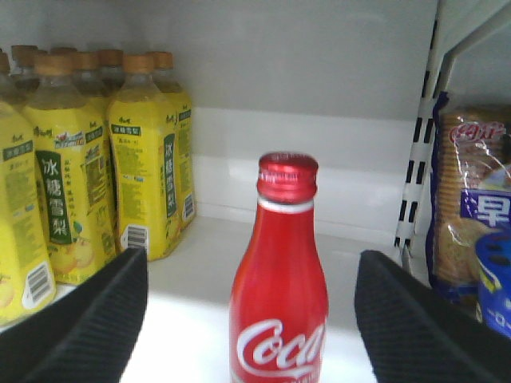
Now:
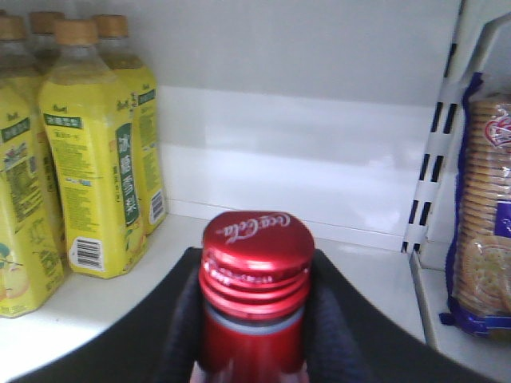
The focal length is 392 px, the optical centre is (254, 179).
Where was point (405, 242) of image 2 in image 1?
[397, 238]
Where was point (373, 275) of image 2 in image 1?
hidden
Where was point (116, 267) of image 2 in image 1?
[158, 250]
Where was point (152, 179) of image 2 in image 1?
[186, 183]
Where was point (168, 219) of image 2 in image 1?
[196, 219]
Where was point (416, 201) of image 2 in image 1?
[404, 201]
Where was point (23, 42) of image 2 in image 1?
[96, 72]
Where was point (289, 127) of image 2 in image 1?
[298, 139]
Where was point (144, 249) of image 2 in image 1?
[178, 240]
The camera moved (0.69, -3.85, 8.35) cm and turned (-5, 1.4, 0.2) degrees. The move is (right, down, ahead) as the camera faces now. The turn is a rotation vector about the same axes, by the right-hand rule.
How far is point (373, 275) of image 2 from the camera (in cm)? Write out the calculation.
In image 1: hidden, so can't triangulate
Depth ≈ 38.0 cm
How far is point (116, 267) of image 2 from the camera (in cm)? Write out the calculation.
In image 1: (158, 250)
Lens distortion: small
Corrected for the turn = (158, 250) rotated by (5, -1.4, -0.2) degrees = (149, 216)
Disparity in y = 216 − 267 = -51 px
Pixels from centre = 216 − 179 = 37 px
Depth = (focal length × move down − pixels from centre × move ahead) / disparity = (392 × (-3.85) − 37 × 8.35) / (-51) = (-1509.2 − 308.95) / (-51) = -1818.15 / (-51) = 35.6 cm
